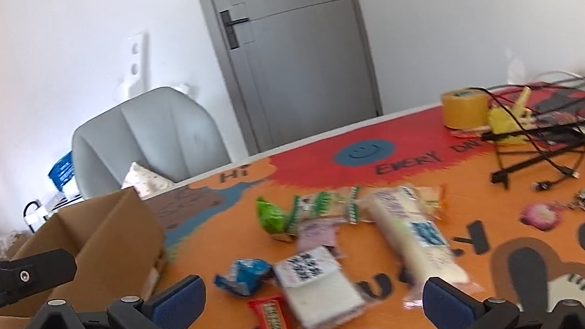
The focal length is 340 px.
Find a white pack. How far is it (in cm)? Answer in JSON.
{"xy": [320, 292], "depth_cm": 25.7}
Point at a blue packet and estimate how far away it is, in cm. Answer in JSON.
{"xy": [241, 277], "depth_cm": 30.0}
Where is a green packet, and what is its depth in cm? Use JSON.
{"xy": [271, 215], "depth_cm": 36.9}
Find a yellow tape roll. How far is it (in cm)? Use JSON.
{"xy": [463, 108], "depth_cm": 49.2}
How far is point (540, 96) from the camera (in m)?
0.565
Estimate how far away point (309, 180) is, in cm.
48.9
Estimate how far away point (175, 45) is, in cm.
171.5
